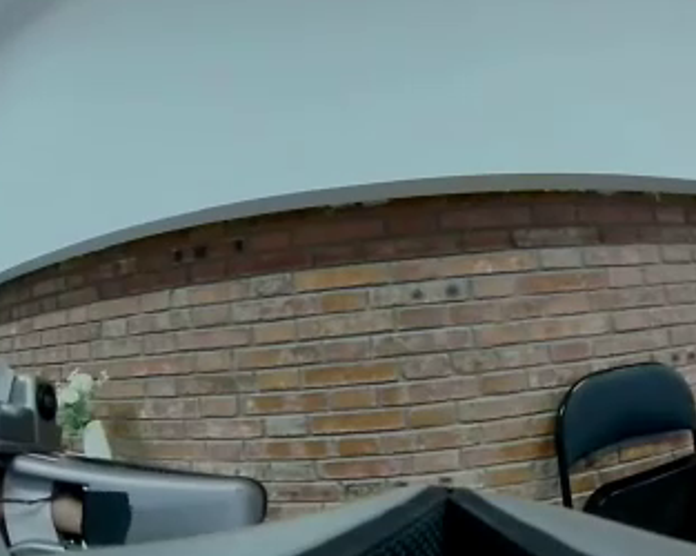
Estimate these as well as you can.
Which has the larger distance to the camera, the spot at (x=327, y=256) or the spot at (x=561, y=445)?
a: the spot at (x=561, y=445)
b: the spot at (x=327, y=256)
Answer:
b
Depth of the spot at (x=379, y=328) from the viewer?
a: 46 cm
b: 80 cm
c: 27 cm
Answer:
b
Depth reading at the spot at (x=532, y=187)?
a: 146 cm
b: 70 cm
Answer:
b
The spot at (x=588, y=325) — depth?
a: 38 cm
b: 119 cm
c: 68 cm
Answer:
c
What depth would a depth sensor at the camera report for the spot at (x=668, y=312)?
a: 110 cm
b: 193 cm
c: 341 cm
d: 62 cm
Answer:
d
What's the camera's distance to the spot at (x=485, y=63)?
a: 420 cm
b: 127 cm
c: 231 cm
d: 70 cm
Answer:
d
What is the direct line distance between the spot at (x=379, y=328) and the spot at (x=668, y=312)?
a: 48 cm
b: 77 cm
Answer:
b
